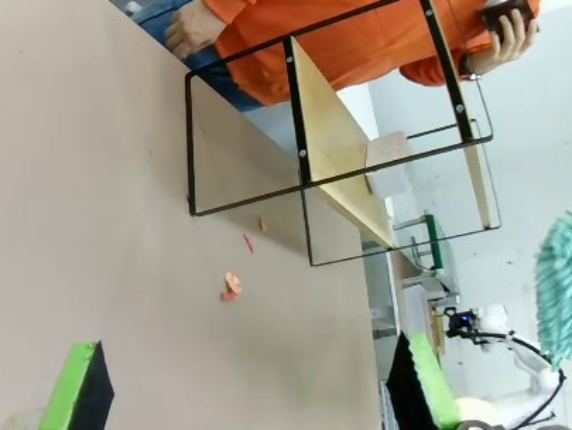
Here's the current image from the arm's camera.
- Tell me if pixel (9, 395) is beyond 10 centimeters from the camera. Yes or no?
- yes
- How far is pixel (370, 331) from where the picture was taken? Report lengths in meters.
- 1.271 meters
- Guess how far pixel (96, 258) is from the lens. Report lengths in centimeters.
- 43.9 centimeters
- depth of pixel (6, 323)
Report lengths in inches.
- 12.9 inches
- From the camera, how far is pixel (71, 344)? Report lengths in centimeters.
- 38.3 centimeters
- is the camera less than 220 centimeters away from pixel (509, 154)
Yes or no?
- no
